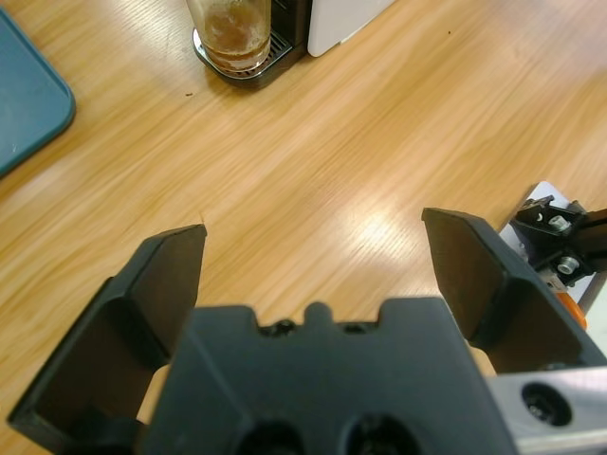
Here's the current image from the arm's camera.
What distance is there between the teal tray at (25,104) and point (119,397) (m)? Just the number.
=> 0.345
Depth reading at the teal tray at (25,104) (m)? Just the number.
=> 0.262
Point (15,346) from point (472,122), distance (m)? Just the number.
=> 0.503
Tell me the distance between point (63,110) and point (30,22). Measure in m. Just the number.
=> 0.125
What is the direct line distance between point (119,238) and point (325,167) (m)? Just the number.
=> 0.208
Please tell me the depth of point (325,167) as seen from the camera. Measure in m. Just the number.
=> 0.293
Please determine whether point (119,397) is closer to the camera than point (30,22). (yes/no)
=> Yes
